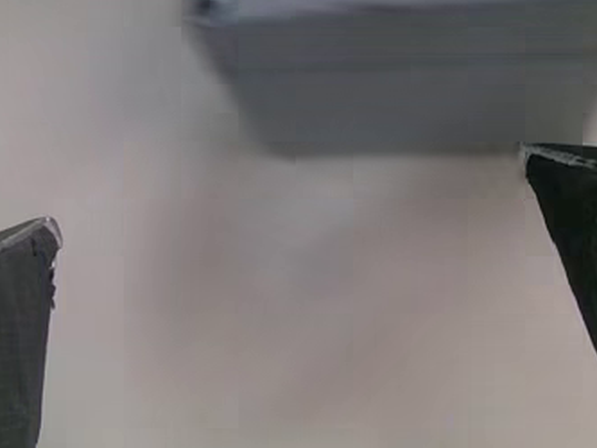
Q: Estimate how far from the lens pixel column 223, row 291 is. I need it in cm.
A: about 14.7 centimetres
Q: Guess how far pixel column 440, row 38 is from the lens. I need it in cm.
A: about 10.7 centimetres
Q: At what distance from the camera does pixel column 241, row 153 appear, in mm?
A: about 157 millimetres
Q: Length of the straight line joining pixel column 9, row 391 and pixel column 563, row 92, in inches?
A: about 3.8 inches
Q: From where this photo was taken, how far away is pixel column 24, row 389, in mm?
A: about 85 millimetres
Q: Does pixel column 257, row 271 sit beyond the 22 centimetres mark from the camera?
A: no
